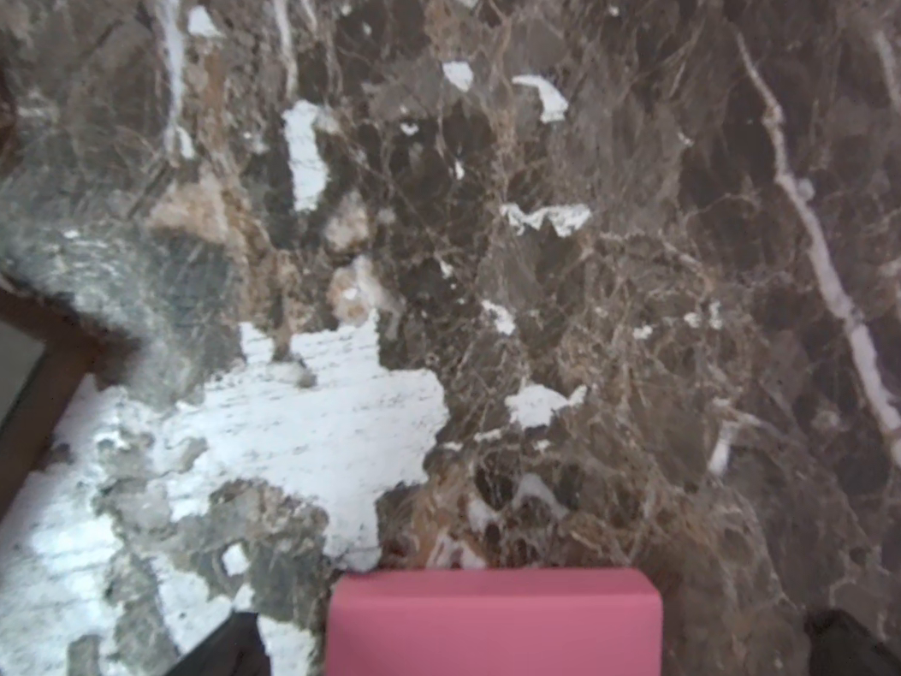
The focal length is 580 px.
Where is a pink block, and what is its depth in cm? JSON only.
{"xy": [487, 671], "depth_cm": 10.1}
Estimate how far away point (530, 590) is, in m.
0.106
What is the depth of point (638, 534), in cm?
12.2
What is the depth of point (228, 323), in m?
0.113
